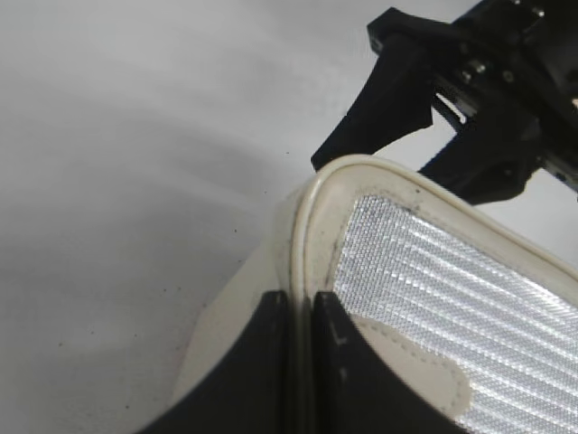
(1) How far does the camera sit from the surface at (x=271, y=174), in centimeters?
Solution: 28.3
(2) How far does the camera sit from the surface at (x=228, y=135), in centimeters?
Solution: 28.1
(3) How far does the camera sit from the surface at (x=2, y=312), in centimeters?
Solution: 20.4
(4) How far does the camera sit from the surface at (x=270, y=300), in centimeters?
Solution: 10.9
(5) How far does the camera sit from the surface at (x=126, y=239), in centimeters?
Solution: 23.6
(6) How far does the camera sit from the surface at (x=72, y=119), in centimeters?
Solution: 24.6
